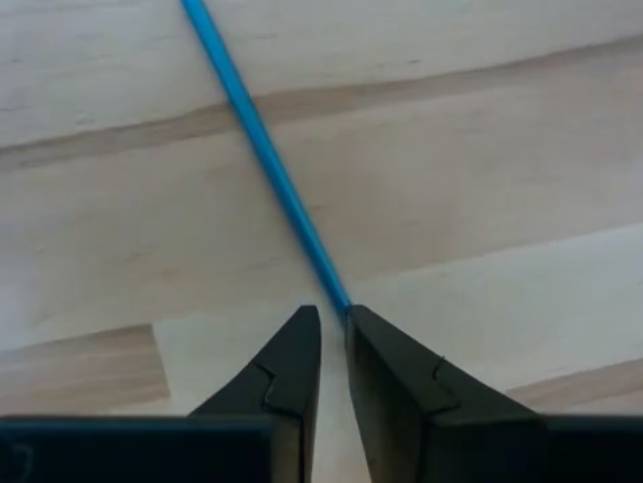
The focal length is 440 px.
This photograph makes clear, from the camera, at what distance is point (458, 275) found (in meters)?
0.123

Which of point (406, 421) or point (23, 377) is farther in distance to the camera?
point (23, 377)

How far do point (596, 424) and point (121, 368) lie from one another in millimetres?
109

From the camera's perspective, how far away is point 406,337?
87mm

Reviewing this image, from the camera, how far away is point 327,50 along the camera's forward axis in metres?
0.106

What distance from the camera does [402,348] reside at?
0.081m

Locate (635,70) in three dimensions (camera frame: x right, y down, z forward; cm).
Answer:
(8.3, -4.5, 12.0)

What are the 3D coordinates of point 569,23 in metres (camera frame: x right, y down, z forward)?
(0.063, -0.056, 0.115)

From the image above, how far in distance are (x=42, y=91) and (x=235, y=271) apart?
0.062 meters

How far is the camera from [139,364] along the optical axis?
0.113m

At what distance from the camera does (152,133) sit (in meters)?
0.102

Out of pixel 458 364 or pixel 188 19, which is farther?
pixel 458 364

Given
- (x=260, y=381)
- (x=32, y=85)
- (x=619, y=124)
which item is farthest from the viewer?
(x=619, y=124)

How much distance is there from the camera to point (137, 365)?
0.370 feet

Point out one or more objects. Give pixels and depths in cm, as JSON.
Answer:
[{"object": "thin blue paintbrush", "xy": [265, 149], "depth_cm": 10.7}]

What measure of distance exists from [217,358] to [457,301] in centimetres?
6.9

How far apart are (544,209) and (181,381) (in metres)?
0.111

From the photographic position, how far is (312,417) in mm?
75
